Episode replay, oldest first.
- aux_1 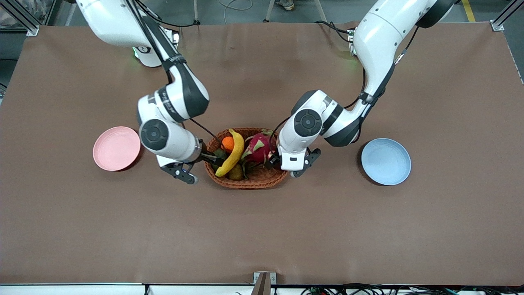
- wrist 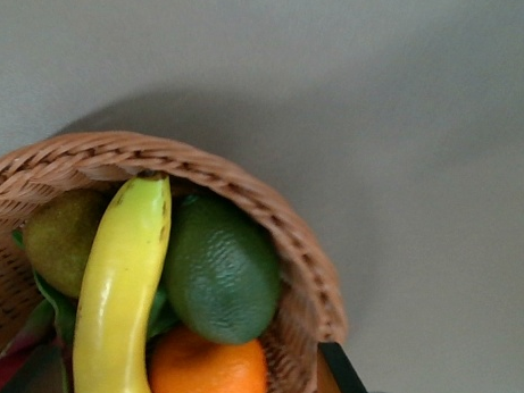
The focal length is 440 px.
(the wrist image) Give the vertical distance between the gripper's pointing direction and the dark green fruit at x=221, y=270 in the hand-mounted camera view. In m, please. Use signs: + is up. 0.013
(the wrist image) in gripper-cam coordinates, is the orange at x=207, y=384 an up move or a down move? down
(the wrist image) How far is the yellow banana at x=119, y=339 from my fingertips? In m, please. 0.066
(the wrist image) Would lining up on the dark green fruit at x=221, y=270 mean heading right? Yes.
